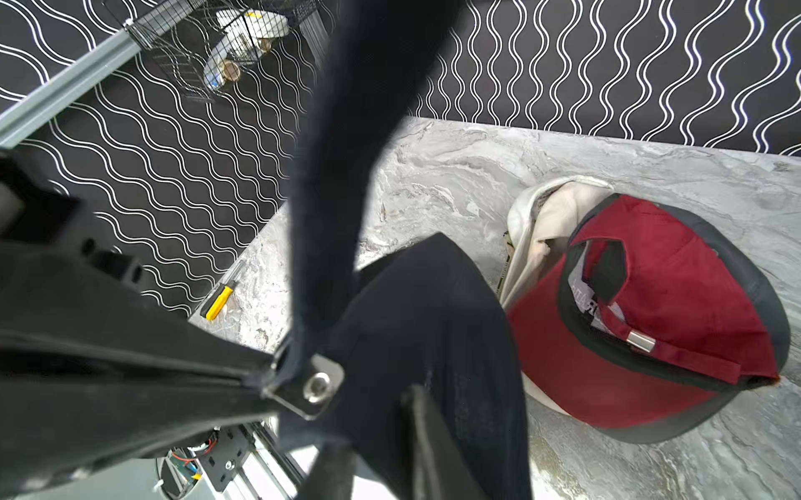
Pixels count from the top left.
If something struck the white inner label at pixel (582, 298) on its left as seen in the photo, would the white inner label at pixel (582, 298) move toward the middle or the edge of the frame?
The edge.
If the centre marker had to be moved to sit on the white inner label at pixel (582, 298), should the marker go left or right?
Right.
